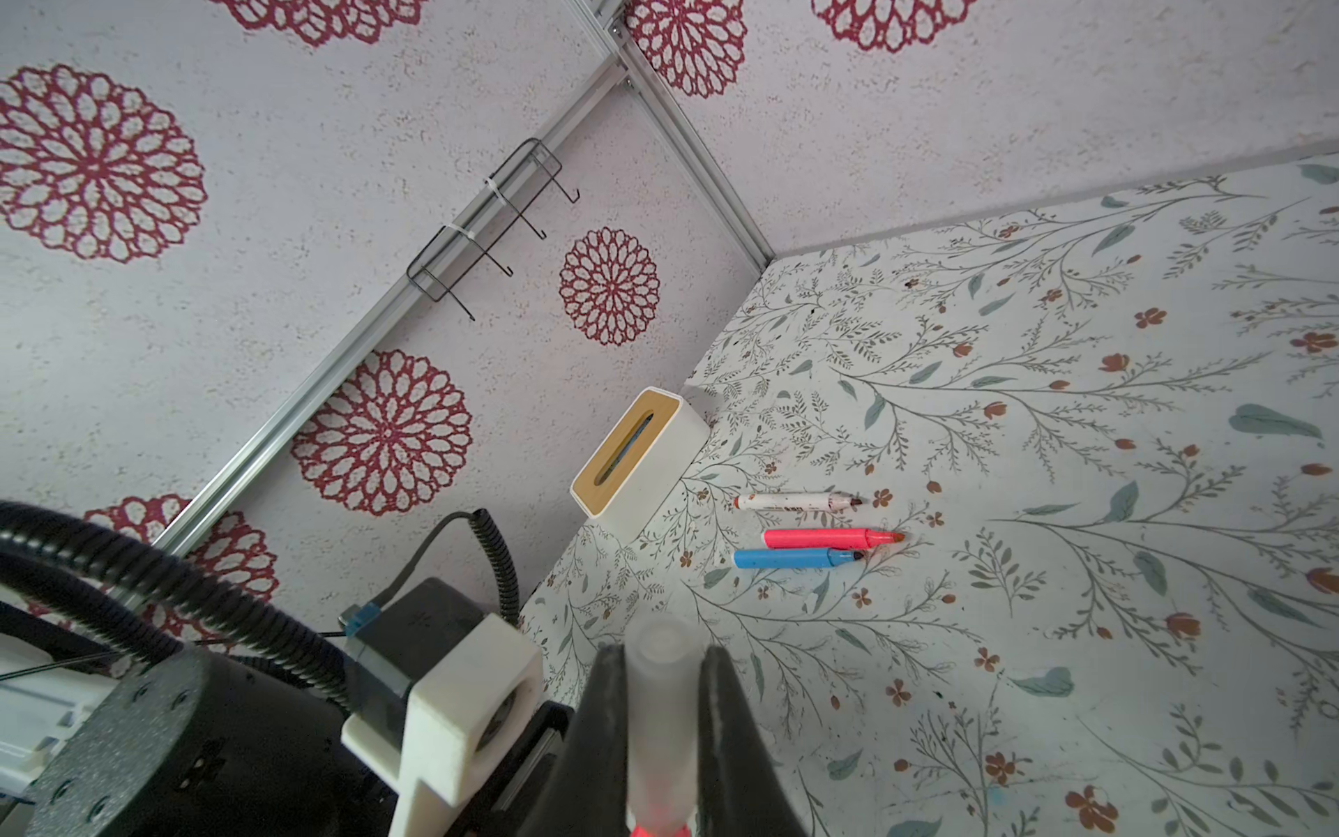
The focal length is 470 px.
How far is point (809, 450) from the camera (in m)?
0.470
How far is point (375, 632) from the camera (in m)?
0.129
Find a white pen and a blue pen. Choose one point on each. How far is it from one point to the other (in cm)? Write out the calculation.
White pen: at (796, 500), depth ≈ 42.3 cm
Blue pen: at (796, 557), depth ≈ 38.8 cm
Gap in the image plane ≈ 3.9 cm
Depth gap = 42.3 − 38.8 = 3.5 cm
Straight-line distance = √(gap in the image plane² + depth gap²) = √(3.9² + 3.5²) = 5.2 cm
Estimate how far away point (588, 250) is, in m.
0.717
